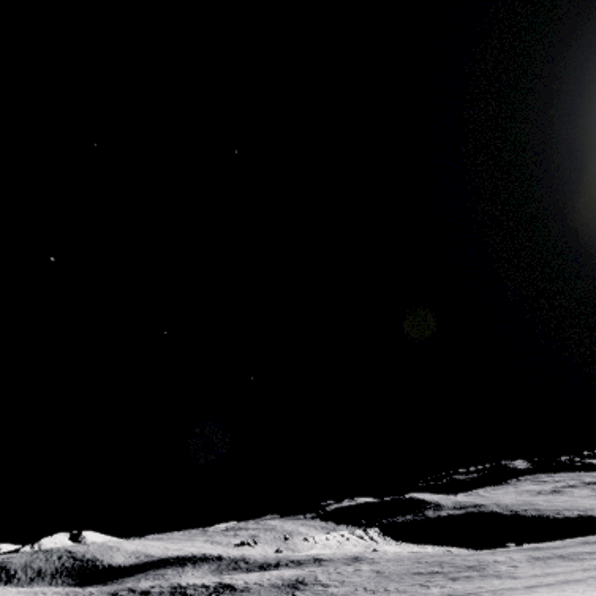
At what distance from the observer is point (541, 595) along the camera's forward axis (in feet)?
62.4

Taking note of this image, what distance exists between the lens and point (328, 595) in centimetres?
4375

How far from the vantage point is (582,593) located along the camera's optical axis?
16.9 meters

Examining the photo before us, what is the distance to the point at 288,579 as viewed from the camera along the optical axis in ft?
184

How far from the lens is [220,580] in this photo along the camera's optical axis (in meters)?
59.3

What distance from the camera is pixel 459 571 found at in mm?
48312

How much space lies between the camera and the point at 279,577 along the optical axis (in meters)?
57.7

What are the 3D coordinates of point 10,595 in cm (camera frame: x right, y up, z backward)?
(-3426, -3614, -5773)

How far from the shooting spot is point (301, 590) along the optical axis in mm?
48891

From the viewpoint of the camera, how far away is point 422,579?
151 feet
